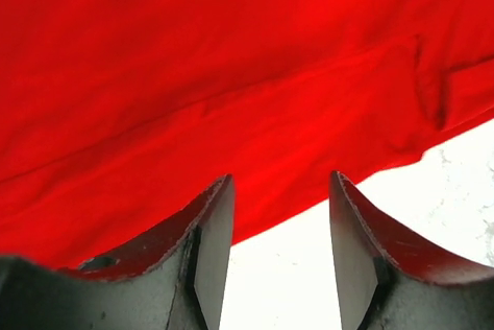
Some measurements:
how far from the red cloth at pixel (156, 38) are the gripper tips right now
Roughly is fine. Spell it out. Thirteen centimetres
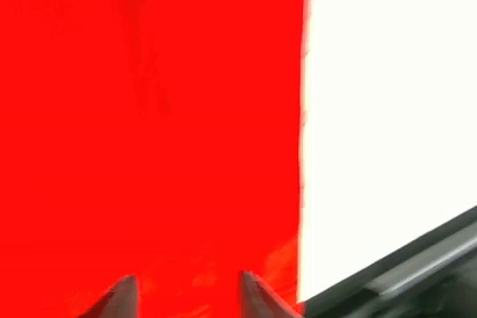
how far from the red cloth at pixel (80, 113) are the gripper tips right now
Roughly is fine. Spell it out. Eleven centimetres
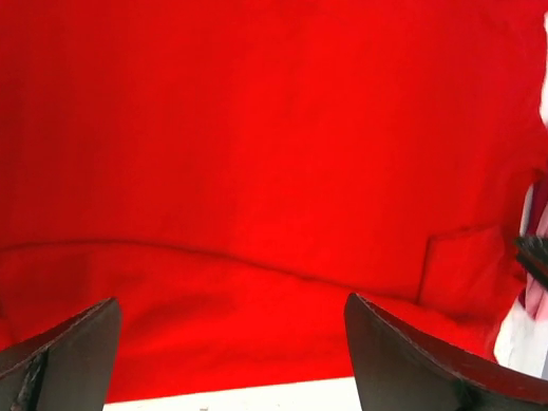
how far from the red cloth at pixel (190, 163) are the gripper tips right now
Roughly is fine. Spell it out. Twelve centimetres
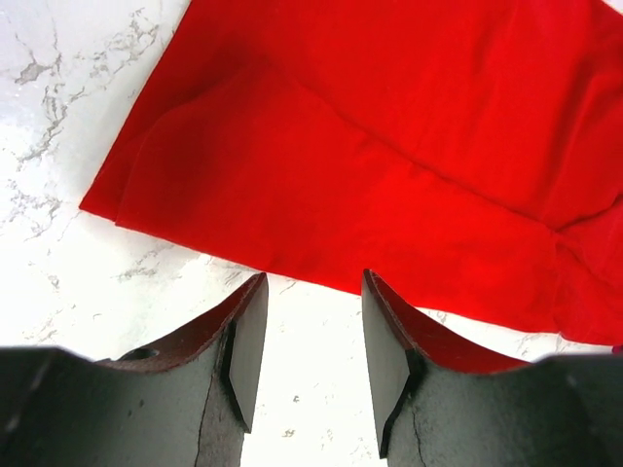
how far from the red cloth at pixel (426, 143) are the gripper tips right now
Roughly is fine. Spell it out. Sixteen centimetres
